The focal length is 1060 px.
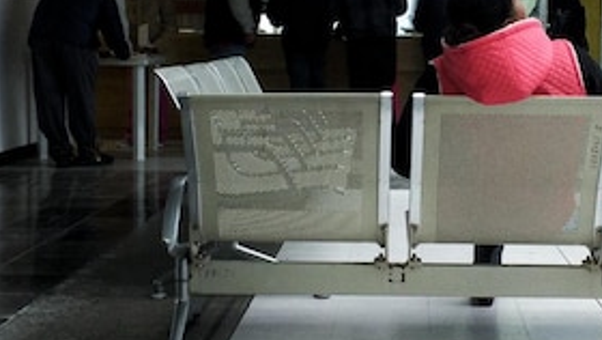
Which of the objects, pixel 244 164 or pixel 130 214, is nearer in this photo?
pixel 244 164

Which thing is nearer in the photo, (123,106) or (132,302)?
(132,302)

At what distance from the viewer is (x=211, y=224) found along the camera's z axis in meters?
3.40

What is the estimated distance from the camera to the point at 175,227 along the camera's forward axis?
338 centimetres

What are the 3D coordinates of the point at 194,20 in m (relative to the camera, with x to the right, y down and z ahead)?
(-1.07, -1.51, 10.82)

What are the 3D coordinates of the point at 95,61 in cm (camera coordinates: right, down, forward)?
(-154, -82, 818)

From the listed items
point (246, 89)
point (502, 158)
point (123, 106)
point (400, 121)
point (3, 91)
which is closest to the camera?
point (502, 158)

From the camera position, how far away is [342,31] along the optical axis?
8644 mm

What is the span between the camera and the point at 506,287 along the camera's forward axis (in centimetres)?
329

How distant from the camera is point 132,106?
9477 millimetres

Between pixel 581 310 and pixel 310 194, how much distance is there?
1.34 metres

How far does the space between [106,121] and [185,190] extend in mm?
6070

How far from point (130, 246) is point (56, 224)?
0.74 metres

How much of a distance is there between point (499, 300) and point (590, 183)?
3.55 ft

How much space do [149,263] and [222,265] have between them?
5.11 feet

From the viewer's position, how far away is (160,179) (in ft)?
24.4

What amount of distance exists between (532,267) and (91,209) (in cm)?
356

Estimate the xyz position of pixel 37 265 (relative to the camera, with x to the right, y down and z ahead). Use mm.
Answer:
(-1164, 423, 4890)

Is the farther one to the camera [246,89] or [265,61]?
[265,61]

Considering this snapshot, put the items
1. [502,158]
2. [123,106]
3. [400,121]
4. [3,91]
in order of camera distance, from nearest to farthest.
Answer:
[502,158] → [400,121] → [3,91] → [123,106]

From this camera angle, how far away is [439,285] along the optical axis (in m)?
3.33

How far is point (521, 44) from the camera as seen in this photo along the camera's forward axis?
333 centimetres

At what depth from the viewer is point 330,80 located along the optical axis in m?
9.55
